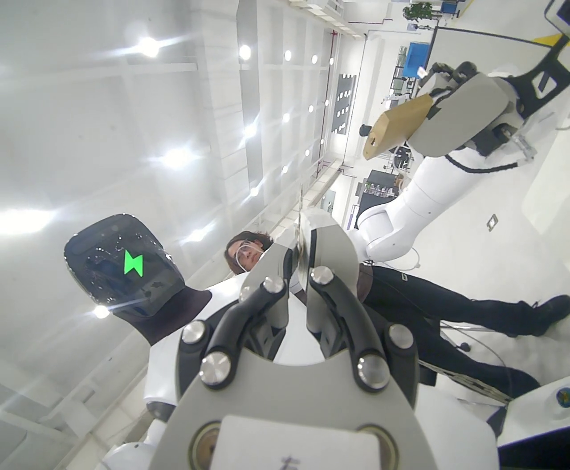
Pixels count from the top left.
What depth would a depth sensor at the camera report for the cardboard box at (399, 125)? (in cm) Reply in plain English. Depth: 13.7 centimeters.
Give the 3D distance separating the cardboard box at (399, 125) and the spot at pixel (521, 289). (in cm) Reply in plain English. Around 166.6 centimeters, point to point.
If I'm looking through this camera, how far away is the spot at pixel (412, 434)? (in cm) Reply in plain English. 4.6 centimeters, roughly.
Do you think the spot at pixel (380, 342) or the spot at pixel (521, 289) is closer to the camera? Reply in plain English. The spot at pixel (380, 342) sits closer.
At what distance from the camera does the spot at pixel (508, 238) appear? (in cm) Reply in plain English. That's 137.8 centimeters.
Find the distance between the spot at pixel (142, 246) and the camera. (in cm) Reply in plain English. It's about 43.6 centimeters away.
